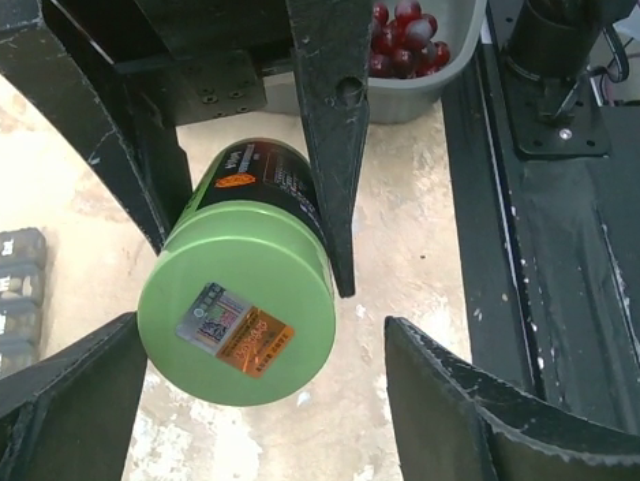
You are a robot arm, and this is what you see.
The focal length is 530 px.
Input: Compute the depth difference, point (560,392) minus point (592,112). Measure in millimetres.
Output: -101 mm
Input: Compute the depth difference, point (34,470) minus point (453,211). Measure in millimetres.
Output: -322 mm
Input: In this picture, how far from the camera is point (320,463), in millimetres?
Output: 315 mm
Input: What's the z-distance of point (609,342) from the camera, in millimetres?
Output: 347 mm
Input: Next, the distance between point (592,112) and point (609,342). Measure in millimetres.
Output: 191 mm
